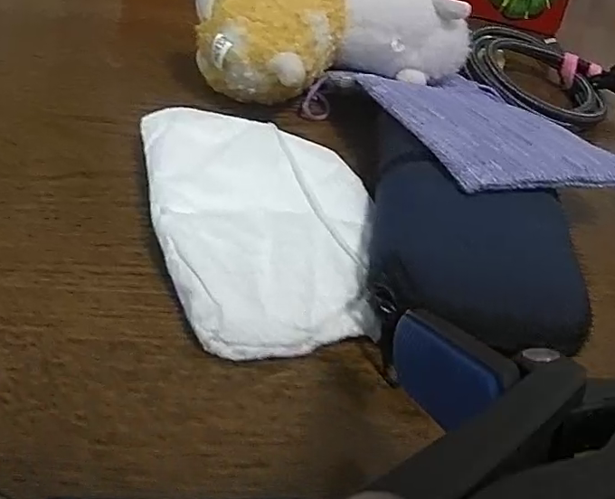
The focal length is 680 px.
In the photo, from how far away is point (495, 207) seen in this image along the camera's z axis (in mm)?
215

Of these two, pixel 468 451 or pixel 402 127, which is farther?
pixel 402 127

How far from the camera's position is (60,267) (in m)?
0.20

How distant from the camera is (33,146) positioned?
0.24 metres

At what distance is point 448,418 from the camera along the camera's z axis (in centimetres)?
12.3

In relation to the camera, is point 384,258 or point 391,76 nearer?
point 384,258

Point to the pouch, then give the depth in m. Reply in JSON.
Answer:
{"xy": [474, 253], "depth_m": 0.196}

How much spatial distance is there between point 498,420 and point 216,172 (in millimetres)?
160

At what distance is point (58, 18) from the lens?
1.113 ft

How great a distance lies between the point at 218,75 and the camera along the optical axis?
277 millimetres

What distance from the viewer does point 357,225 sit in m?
0.23

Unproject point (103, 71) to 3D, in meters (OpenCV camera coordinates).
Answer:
(-0.095, -0.083, 0.300)

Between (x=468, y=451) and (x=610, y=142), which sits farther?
(x=610, y=142)

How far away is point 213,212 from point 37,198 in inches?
2.53

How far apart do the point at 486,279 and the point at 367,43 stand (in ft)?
0.51

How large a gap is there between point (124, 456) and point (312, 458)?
0.05 meters

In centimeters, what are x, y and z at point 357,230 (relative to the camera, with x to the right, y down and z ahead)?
(1.7, -0.6, 22.4)

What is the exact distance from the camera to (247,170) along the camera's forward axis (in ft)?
0.76
